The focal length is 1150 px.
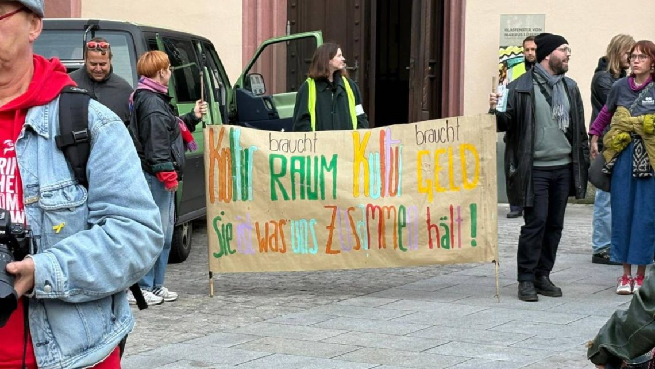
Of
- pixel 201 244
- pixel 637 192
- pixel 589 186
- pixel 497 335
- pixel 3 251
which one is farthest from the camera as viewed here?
pixel 589 186

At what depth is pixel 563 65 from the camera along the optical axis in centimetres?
790

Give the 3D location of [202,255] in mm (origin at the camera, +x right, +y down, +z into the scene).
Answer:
(-1102, 623, 10141)

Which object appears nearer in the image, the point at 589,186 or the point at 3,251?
the point at 3,251

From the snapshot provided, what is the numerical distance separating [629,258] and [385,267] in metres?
1.72

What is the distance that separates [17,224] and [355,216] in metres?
5.68

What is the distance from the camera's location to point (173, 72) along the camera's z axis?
375 inches

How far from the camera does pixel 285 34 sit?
16375mm

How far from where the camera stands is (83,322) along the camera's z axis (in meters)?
2.53

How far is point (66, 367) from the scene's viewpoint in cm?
251

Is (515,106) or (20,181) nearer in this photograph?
(20,181)

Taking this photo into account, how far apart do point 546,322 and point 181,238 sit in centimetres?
369

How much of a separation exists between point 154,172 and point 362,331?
1.84 m

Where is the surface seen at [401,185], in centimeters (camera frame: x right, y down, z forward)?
(52, 1, 804)

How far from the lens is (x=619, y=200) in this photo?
815 centimetres

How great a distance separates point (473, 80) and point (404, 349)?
368 inches

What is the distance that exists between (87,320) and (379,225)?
5578 millimetres

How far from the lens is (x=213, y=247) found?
8.08m

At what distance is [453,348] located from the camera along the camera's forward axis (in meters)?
6.27

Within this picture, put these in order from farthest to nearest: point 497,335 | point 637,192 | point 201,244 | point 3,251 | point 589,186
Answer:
point 589,186, point 201,244, point 637,192, point 497,335, point 3,251

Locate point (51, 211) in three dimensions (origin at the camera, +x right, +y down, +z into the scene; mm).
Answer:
(-602, 59, 2510)

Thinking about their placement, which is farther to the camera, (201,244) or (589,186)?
(589,186)

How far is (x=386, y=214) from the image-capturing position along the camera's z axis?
8047mm
